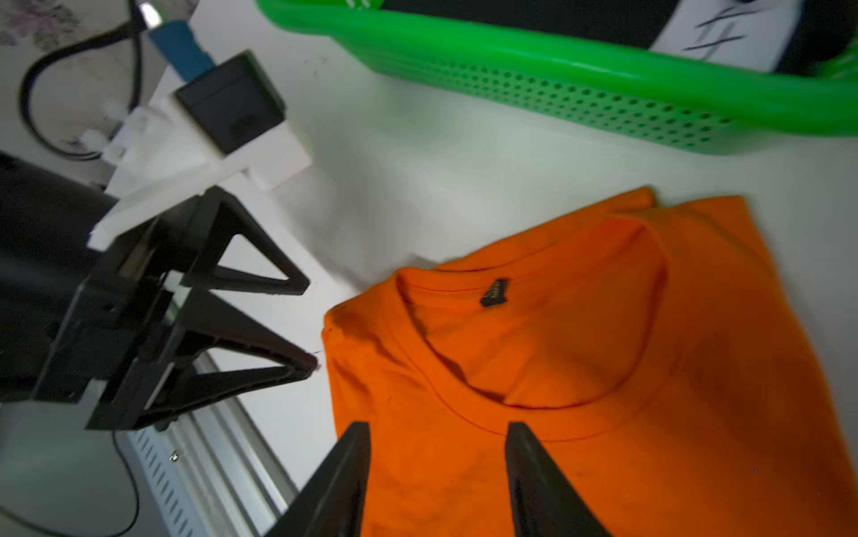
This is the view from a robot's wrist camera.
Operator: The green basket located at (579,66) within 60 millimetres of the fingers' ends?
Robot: No.
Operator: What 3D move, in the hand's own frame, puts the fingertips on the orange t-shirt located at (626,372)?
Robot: Right 104 millimetres, down 33 millimetres, forward 60 millimetres.
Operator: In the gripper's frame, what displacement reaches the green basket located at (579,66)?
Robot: Right 56 millimetres, up 101 millimetres, forward 76 millimetres.
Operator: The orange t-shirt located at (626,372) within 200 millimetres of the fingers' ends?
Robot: Yes.
